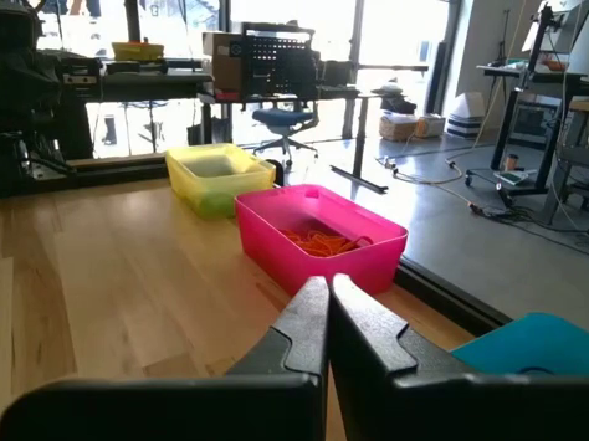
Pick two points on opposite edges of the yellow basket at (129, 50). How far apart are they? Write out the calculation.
Physical span ≈ 16.6 cm
Opposite edges: (114, 51), (163, 51)
Span in the image = 163 − 114 = 49 px
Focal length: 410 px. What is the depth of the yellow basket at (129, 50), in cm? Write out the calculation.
Distance from the camera = focal length × physical span / span in the image = 410 × 16.6 / 49 = 138.9 cm
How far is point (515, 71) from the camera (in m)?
2.881
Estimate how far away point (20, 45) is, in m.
0.487
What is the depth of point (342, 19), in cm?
400.7
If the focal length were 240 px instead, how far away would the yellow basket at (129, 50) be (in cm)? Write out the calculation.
Distance from the camera = focal length × physical span / span in the image = 240 × 16.6 / 49 = 81.3 cm
